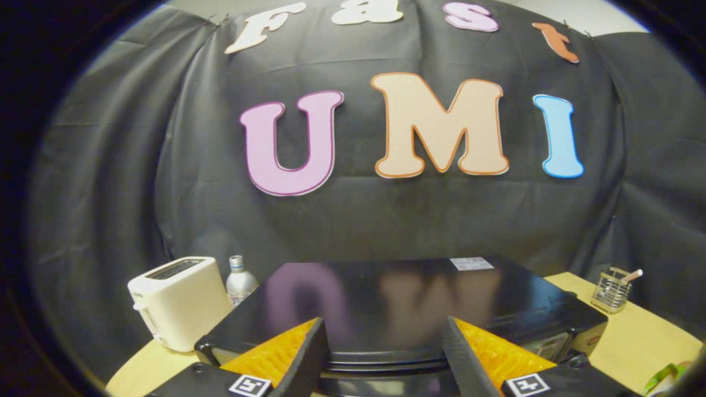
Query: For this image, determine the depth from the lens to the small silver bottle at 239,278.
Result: It's 36.8 centimeters away.
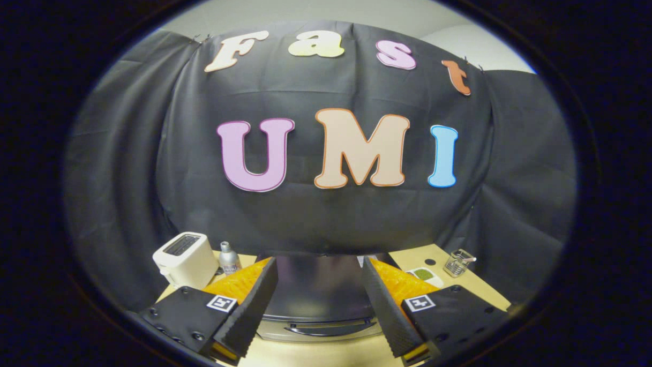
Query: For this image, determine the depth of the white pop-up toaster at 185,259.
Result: It's 30.4 centimeters away.
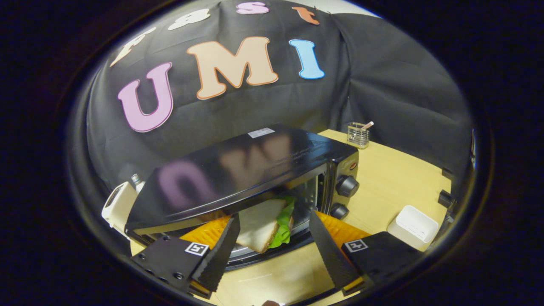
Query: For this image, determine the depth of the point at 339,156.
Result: It's 15.2 centimeters away.
